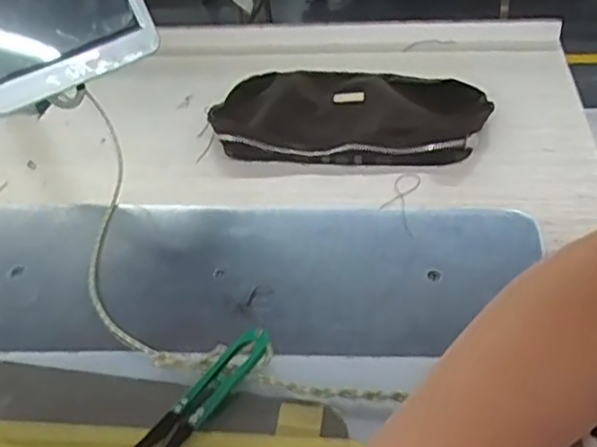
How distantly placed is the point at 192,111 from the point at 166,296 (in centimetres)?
27.8

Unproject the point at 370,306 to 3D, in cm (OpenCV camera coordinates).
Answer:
(4.9, 5.6, 44.5)

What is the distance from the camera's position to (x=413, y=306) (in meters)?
0.439

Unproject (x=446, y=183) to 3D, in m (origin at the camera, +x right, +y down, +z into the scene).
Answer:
(0.124, -0.034, 0.547)

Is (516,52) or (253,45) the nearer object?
(516,52)

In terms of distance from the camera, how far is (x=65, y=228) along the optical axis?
522 millimetres

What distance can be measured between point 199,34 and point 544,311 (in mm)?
592

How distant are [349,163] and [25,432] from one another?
0.322 metres

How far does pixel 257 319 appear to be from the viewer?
43.4cm

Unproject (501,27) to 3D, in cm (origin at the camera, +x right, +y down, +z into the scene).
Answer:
(22.7, -22.0, 72.8)

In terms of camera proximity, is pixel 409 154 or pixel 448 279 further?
pixel 409 154

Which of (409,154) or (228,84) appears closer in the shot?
(409,154)

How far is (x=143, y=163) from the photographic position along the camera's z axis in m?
0.590

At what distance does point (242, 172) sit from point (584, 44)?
7.442 feet

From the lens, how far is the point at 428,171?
55.7 centimetres

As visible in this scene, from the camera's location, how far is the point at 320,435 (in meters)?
0.367

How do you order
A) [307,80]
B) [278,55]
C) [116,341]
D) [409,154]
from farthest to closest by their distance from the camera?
[278,55] > [307,80] > [409,154] > [116,341]

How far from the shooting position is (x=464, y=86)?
621 mm

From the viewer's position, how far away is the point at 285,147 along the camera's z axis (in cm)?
59.6

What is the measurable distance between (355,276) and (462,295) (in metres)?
0.075

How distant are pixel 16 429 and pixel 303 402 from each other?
0.540 ft

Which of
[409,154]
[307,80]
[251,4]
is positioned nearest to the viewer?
[409,154]

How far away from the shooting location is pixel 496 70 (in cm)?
69.0
